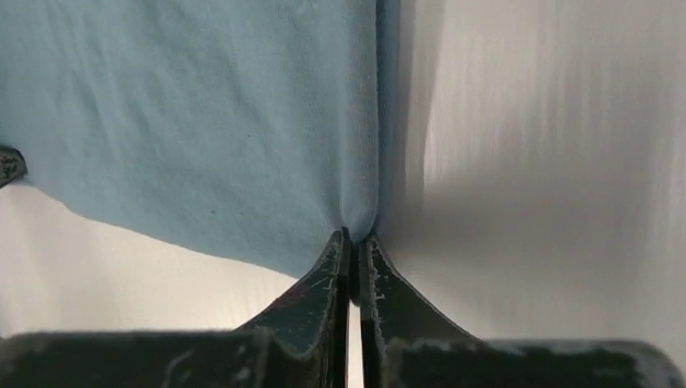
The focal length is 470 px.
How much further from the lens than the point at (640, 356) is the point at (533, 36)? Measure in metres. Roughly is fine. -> 0.07 m
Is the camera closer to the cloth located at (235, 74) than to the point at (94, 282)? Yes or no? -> yes
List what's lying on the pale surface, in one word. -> Cloth
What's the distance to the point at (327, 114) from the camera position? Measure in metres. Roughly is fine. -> 0.14 m
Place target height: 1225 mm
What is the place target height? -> 1225 mm
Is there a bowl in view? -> No, there is no bowl in view.
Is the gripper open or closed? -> Closed, or nearly so
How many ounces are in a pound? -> 16 ounces
